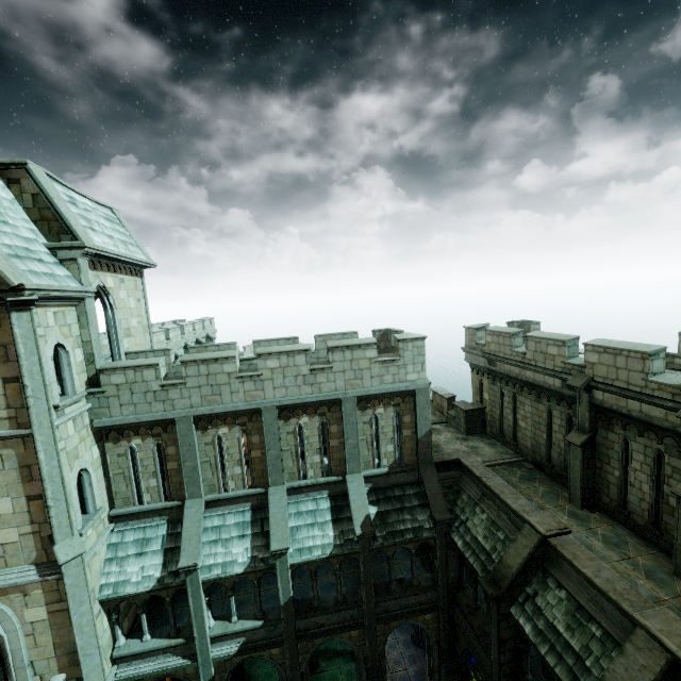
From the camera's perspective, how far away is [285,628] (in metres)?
13.2

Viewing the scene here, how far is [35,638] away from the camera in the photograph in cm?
1059

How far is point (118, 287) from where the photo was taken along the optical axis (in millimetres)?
15617

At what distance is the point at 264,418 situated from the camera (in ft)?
44.1

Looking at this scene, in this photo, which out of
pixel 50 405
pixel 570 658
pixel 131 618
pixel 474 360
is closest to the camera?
pixel 570 658

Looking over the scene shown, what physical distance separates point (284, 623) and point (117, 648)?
19.9ft

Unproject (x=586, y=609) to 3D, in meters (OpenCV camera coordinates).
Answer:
(6.36, 6.94, 8.80)

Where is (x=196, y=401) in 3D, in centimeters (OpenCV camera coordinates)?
(-550, 233, 1298)

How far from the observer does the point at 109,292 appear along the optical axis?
1461 centimetres

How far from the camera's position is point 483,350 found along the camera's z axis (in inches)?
712

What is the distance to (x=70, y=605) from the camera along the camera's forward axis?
10.4m

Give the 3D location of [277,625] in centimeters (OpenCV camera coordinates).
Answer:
(-247, 1109, 1327)

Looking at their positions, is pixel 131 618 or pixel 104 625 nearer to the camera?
pixel 104 625

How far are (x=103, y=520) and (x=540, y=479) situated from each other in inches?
683

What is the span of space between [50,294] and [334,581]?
53.3 ft

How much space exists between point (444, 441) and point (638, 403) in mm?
9547

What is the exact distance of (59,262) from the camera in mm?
11945

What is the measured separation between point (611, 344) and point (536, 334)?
3.29 metres

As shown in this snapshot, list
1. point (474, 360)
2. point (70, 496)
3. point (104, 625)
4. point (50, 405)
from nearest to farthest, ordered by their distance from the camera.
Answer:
point (50, 405) → point (70, 496) → point (104, 625) → point (474, 360)

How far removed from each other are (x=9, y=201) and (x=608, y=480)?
882 inches

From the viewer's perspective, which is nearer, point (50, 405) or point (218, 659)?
point (50, 405)

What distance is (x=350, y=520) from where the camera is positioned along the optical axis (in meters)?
13.9

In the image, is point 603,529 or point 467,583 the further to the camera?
point 467,583
